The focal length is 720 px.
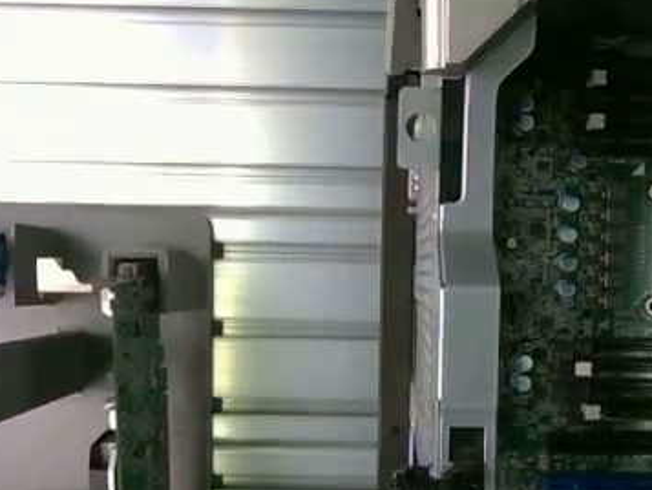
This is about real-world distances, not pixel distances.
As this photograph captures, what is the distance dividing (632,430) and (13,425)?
1.020ft

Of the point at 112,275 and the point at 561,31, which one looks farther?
the point at 112,275

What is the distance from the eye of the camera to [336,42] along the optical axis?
0.37m

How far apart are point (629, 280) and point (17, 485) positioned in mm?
325

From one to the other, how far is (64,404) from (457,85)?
26.7 centimetres

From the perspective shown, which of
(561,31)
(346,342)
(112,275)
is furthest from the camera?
(346,342)

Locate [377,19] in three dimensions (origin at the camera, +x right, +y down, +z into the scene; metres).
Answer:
(0.026, -0.113, 0.368)

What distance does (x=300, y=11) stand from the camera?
372 millimetres

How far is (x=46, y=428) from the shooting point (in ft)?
1.23

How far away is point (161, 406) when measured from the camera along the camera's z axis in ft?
1.12

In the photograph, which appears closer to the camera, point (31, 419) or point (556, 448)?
point (556, 448)

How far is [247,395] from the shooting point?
372mm

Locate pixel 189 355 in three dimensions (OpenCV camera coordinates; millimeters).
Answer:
(-69, 56, 370)

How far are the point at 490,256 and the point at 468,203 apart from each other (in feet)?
0.06

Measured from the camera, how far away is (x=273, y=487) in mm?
369

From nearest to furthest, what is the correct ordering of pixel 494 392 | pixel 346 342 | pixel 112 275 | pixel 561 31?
pixel 494 392
pixel 561 31
pixel 112 275
pixel 346 342

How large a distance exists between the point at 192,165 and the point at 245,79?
2.01 inches

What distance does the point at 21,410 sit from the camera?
304mm

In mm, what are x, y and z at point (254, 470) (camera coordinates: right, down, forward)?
(-36, 117, 371)

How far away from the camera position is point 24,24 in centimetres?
38.6

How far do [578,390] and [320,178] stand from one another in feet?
0.54

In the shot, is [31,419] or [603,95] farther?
[31,419]

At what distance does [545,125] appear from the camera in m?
0.34
